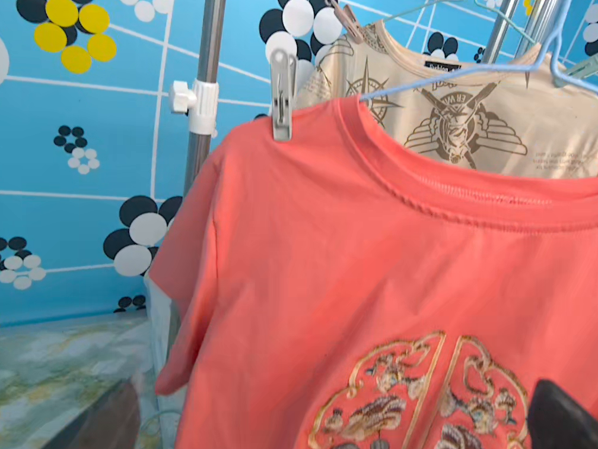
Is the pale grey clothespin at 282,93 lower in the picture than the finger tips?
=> no
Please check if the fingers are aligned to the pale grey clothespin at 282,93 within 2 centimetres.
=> no
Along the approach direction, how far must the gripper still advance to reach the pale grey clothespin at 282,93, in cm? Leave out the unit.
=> 20.5
